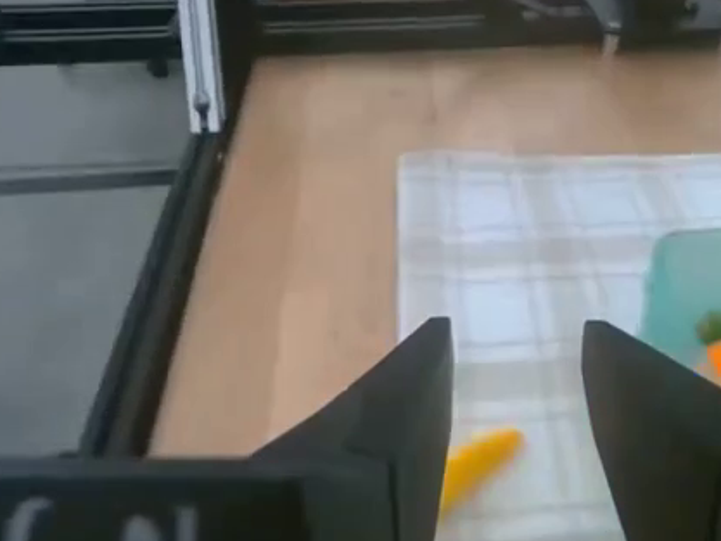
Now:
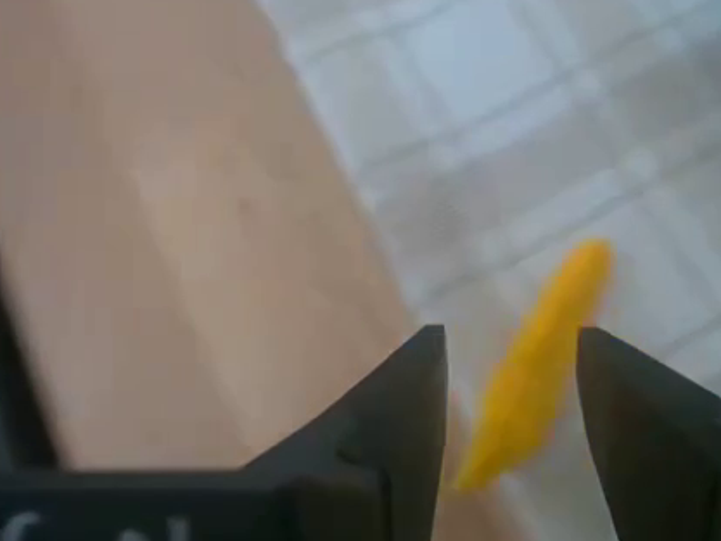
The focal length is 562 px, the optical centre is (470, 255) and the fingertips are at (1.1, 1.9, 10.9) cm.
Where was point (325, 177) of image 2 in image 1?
[386, 337]
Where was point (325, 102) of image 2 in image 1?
[406, 300]
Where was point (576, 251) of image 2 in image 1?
[502, 431]
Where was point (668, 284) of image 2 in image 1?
[545, 474]
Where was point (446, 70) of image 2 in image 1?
[478, 312]
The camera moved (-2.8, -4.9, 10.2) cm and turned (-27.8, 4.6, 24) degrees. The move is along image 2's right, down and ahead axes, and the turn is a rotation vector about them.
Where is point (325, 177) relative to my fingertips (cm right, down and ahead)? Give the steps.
Match in image 1: (386, 337)
Lens distortion: small
Without the rotation = (386, 337) rotated by (27.8, -4.6, -24) degrees = (320, 103)
Parallax in y = 103 - 177 = -74 px
Pixels from centre = 103 - 255 = -152 px
Depth = (focal length * move down - pixels from centre * move ahead) / parallax = (562 * (-4.9) - (-152) * 10.2) / (-74) = (-2753.8 - (-1550.4)) / (-74) = -1203.4 / (-74) = 16.3 cm
Right of the camera = (x - centre x) * depth / focal length = (325 - 470) * 16.3 / 562 = -4.2 cm
Down from the camera = (y - centre y) * depth / focal length = (177 - 255) * 16.3 / 562 = -2.3 cm
From the fingertips = (right, down, depth) - fingertips = (-4.2, -2.3, 16.3) - (1.1, 1.9, 10.9) = (-5.3, -4.2, 5.4) cm
Between the fingers? no
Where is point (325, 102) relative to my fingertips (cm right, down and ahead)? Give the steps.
Match in image 1: (406, 300)
Lens distortion: small
Without the rotation = (406, 300) rotated by (27.8, -4.6, -24) degrees = (320, 57)
Parallax in y = 57 - 102 = -45 px
Pixels from centre = 57 - 255 = -198 px
Depth = (focal length * move down - pixels from centre * move ahead) / parallax = (562 * (-4.9) - (-198) * 10.2) / (-45) = (-2753.8 - (-2019.6)) / (-45) = -734.2 / (-45) = 16.3 cm
Right of the camera = (x - centre x) * depth / focal length = (325 - 470) * 16.3 / 562 = -4.2 cm
Down from the camera = (y - centre y) * depth / focal length = (102 - 255) * 16.3 / 562 = -4.4 cm
From the fingertips = (right, down, depth) - fingertips = (-4.2, -4.4, 16.3) - (1.1, 1.9, 10.9) = (-5.3, -6.3, 5.4) cm
Between the fingers? no
